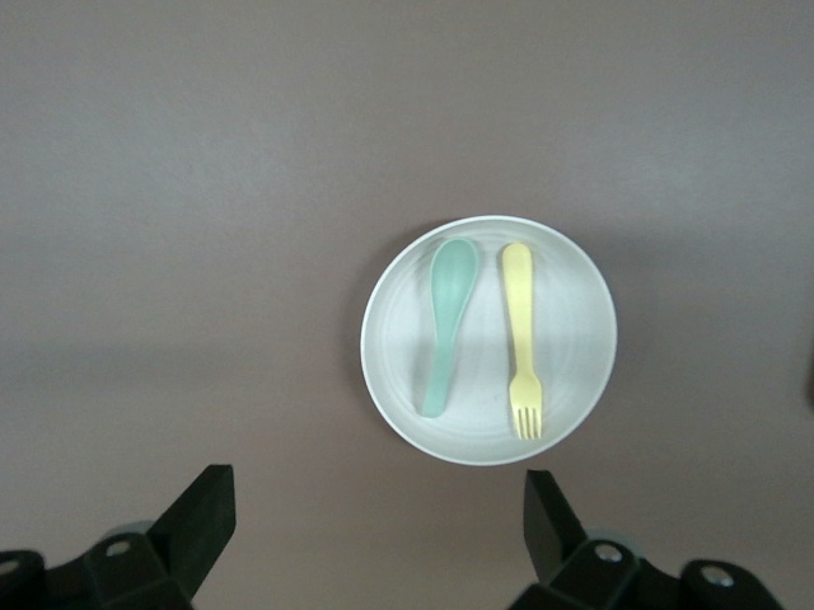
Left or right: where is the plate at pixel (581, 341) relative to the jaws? Right.
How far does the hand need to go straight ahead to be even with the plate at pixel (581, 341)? 240 millimetres.
